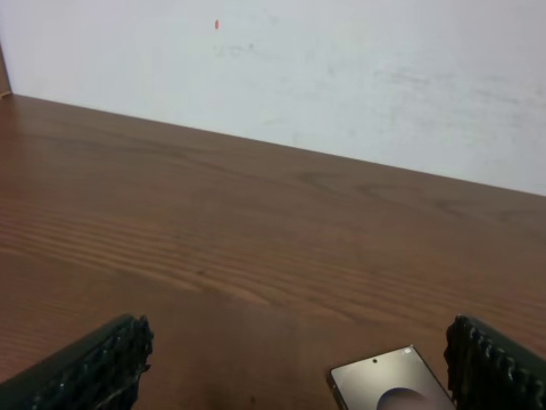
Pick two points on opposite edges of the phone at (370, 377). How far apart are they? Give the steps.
Physical size ≈ 8.0 cm
Opposite edges: (328, 377), (435, 377)
Size in the image = 435 - 328 = 107 px
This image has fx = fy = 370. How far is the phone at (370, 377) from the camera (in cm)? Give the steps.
Depth = focal length × physical size / size in the image = 370 × 8.0 / 107 = 27.7 cm
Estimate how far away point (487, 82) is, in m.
0.54
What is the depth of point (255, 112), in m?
0.59
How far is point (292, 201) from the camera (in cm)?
47.0
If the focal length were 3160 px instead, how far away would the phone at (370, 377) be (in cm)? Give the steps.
Depth = focal length × physical size / size in the image = 3160 × 8.0 / 107 = 236.3 cm
